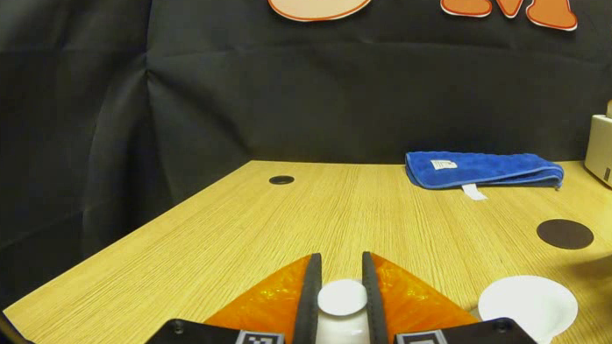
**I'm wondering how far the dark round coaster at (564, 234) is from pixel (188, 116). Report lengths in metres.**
~0.870 m

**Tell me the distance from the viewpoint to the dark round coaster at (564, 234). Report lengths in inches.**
~10.4 in

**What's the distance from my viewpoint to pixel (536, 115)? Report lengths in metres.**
~0.500 m

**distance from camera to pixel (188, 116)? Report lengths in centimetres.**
~71.6 cm

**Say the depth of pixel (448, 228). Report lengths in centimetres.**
~36.7 cm

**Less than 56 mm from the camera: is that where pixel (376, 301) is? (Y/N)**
N

